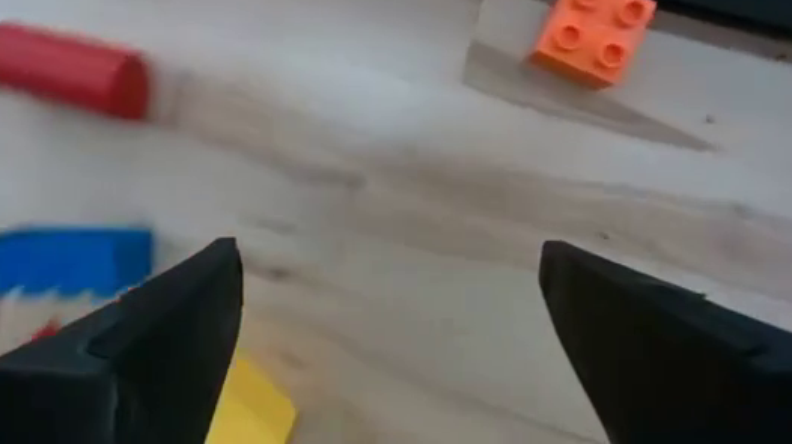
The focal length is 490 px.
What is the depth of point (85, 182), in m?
0.222
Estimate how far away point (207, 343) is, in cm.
8.7
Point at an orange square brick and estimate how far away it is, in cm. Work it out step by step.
Location: (595, 24)
Edge pixels: (550, 11), (634, 49)
Apparent size = √((634 − 550)² + (49 − 11)²) = 92 px
Actual size ≈ 3.2 cm
Depth = focal length × actual size / apparent size = 490 × 3.2 / 92 = 17.0 cm
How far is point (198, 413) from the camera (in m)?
0.087
